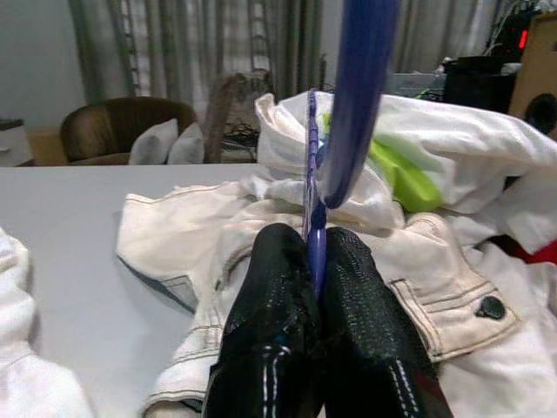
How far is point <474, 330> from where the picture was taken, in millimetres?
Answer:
225
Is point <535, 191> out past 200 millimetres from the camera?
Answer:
yes
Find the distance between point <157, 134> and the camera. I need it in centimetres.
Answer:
139.5
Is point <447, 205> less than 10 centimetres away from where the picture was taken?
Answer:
no
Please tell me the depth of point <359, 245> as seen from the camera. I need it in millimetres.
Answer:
85
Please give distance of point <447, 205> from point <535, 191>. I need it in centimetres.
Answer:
7.0
